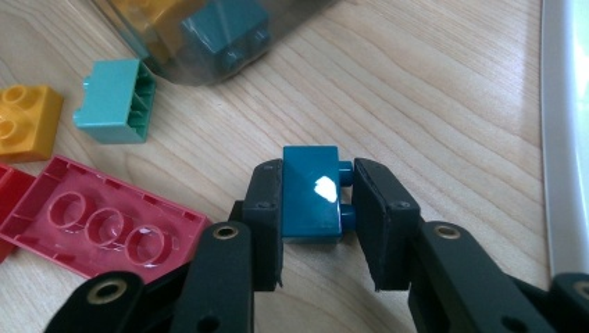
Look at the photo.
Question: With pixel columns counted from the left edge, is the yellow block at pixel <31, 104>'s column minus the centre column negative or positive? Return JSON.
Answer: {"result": "negative"}

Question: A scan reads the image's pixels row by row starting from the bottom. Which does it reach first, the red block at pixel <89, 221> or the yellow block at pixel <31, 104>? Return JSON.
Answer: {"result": "the red block"}

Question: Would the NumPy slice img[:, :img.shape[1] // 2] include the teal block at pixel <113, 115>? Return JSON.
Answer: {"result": "yes"}

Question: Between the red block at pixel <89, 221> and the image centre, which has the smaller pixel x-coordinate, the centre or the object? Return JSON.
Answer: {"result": "the object"}

